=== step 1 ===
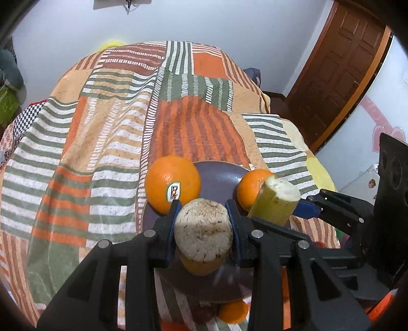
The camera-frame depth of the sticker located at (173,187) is 5.9 in.
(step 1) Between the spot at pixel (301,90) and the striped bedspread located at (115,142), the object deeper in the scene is the spot at pixel (301,90).
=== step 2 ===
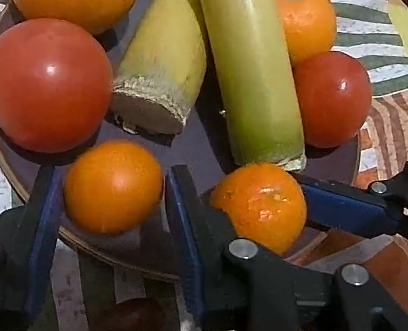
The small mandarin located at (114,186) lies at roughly 4.4 in from the camera.
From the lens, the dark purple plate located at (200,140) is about 7.0 in away.
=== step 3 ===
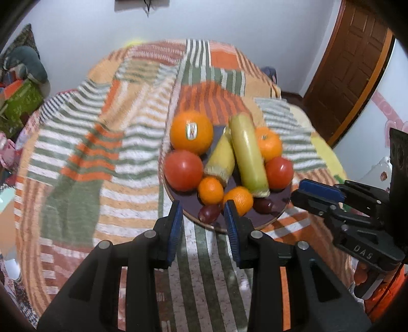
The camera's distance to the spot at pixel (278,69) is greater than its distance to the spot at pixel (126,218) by 49.0 in.
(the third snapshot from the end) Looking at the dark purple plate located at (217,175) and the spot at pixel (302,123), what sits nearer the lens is the dark purple plate located at (217,175).
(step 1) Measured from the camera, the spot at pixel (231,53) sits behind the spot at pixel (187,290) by 41.3 in.
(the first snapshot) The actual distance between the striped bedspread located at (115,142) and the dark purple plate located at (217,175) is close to 6.4 in.
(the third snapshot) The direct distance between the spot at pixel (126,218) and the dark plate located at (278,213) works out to 7.4 in.
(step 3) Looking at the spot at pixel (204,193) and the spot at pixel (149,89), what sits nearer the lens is the spot at pixel (204,193).
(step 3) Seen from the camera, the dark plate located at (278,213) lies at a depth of 6.9 in.
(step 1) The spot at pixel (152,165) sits 6.4 in from the camera.
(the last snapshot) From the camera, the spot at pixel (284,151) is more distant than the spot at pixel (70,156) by 4.1 in.
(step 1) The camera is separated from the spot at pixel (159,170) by 6.0 in.
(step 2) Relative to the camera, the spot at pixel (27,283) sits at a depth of 2.8 in.
